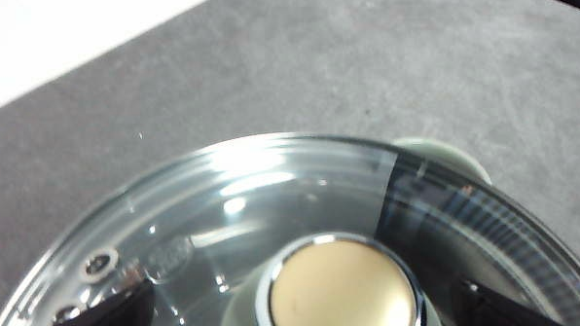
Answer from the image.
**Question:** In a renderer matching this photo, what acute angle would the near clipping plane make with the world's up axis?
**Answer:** 47°.

